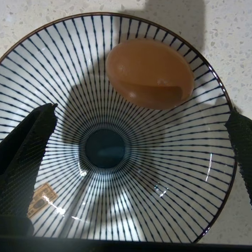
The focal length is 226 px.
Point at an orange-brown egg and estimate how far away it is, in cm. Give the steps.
Pixel: (150, 73)
Opposite edges: (105, 65), (193, 82)
Size in pixels = sqrt((193 - 105)^2 + (82 - 65)^2) = 90 px
Actual size: about 5.8 cm
Depth = focal length * actual size / size in pixels = 226 * 5.8 / 90 = 14.6 cm
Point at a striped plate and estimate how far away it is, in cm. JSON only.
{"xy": [0, 88], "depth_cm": 15.3}
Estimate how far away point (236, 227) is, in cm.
19.2
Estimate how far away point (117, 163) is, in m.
0.175
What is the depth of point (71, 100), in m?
0.171
